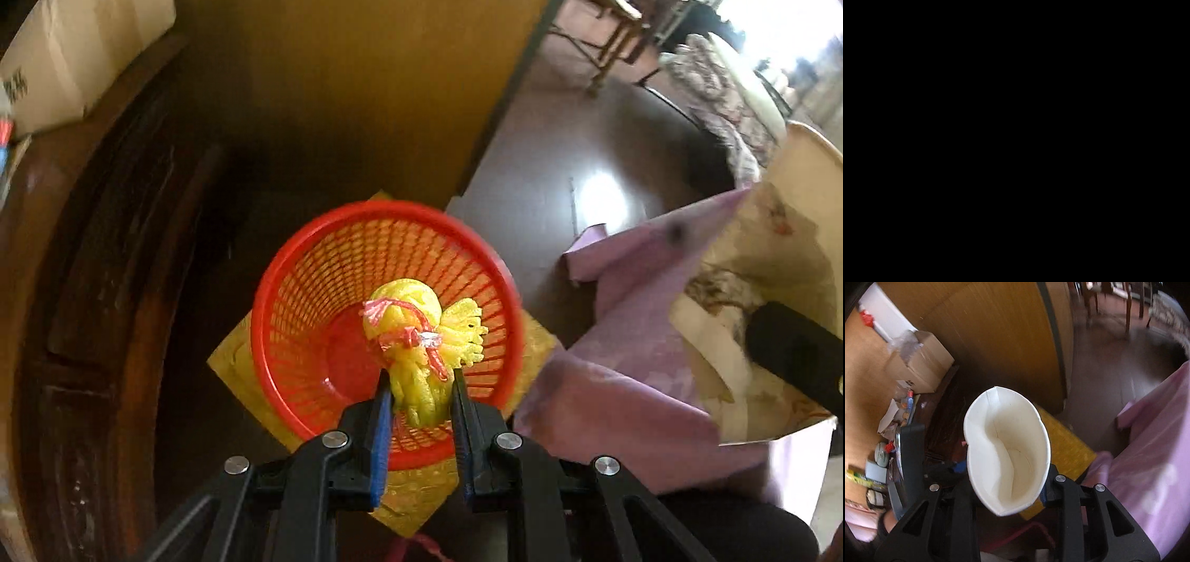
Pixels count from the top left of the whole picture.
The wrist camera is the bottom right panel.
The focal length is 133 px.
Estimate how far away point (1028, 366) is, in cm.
47.0
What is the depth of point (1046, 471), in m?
0.072
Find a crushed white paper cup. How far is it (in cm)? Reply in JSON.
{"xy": [1009, 452], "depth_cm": 11.2}
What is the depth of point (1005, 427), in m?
0.109
